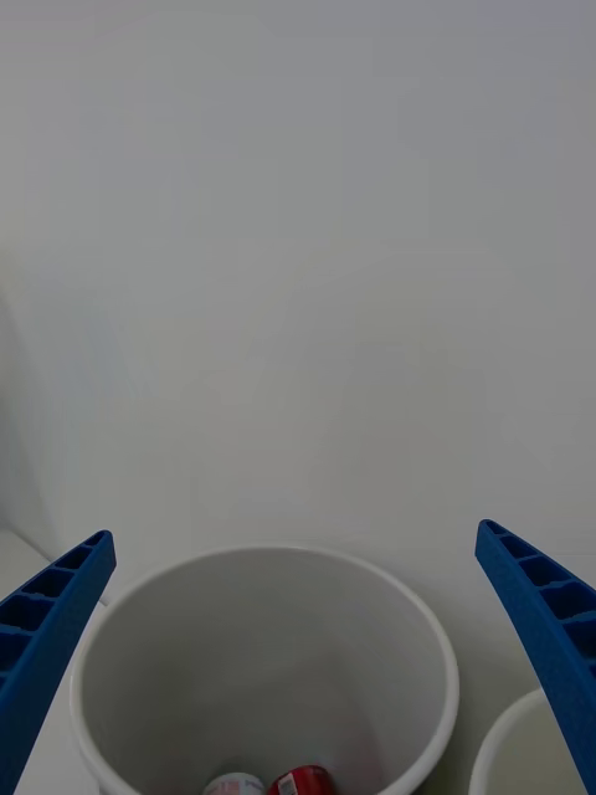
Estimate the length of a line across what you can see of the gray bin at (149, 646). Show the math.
True size: about 19.5 cm
Edges: (75, 671), (457, 671)
Apparent size = 457 - 75 = 382 px
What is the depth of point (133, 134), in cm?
42.5
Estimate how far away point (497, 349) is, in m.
0.277
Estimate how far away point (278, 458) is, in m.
0.401
